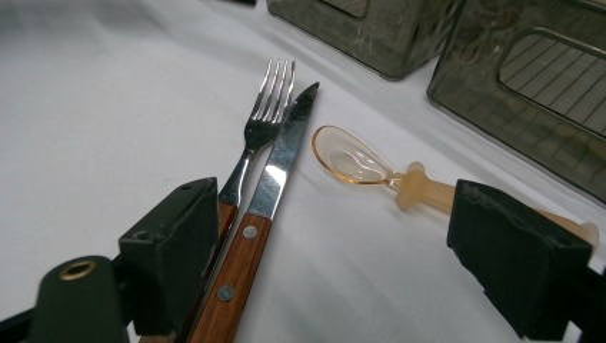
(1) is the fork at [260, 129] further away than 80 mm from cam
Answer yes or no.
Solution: yes
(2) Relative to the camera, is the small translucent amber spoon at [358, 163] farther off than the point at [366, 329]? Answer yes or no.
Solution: yes
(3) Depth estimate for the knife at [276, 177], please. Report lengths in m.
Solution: about 0.158 m
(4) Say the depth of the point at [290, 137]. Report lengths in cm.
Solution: about 17.4 cm
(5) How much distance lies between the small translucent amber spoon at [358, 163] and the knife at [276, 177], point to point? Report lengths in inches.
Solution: about 1.8 in
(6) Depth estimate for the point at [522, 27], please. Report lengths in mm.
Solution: about 140 mm
